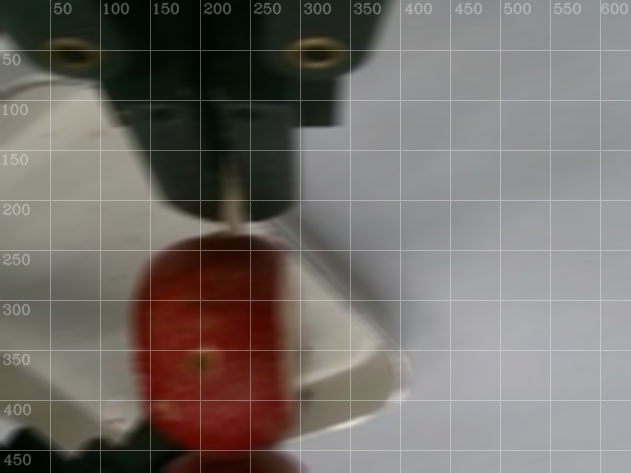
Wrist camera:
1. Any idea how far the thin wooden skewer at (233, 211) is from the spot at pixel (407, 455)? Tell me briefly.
It comes to 0.208 metres.
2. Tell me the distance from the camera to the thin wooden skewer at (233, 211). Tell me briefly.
0.100 metres.
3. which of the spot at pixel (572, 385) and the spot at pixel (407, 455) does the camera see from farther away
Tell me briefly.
the spot at pixel (407, 455)
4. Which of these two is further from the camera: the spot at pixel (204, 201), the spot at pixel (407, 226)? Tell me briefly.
It would be the spot at pixel (407, 226).
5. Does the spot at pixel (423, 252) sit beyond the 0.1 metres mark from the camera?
yes
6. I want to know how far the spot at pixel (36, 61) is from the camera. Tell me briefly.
Its depth is about 0.070 metres.
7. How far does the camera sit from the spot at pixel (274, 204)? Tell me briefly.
Looks like 0.102 metres.
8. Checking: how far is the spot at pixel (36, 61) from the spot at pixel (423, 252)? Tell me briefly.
Somewhere around 0.149 metres.
